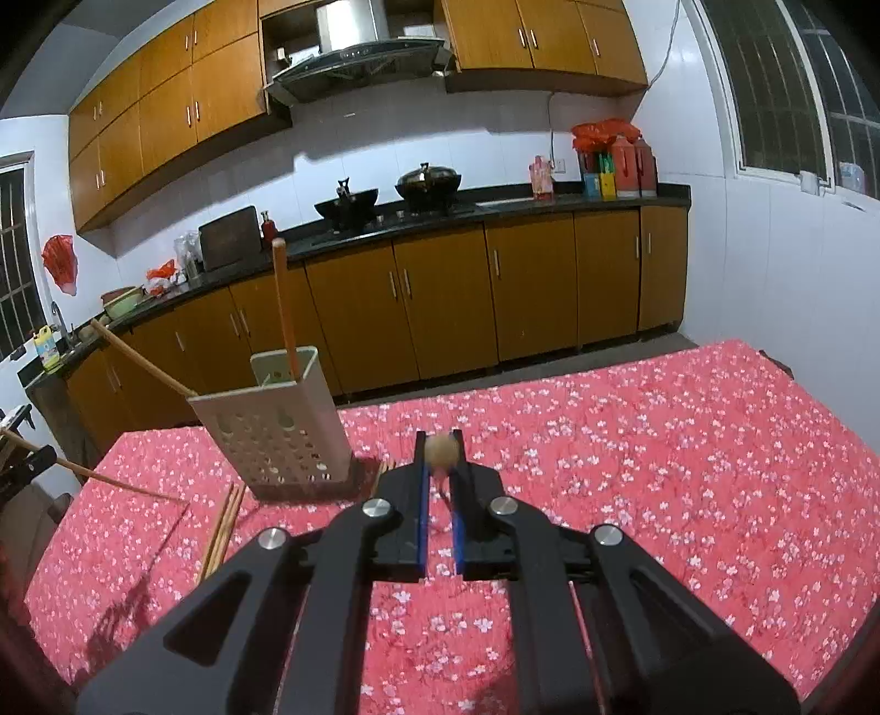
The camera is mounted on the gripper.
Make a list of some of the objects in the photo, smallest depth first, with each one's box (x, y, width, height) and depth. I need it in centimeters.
1. pink bottle: [609, 135, 31, 64]; 134.0 cm
2. black wok: [315, 189, 63, 41]; 138.6 cm
3. black wok: [395, 163, 67, 50]; 140.0 cm
4. pink bottle: [634, 136, 23, 61]; 140.4 cm
5. red plastic bag: [571, 118, 70, 34]; 148.7 cm
6. red plastic bag: [144, 258, 31, 38]; 156.3 cm
7. black cutting board: [199, 206, 62, 65]; 162.7 cm
8. red plastic bottle: [261, 211, 17, 36]; 164.2 cm

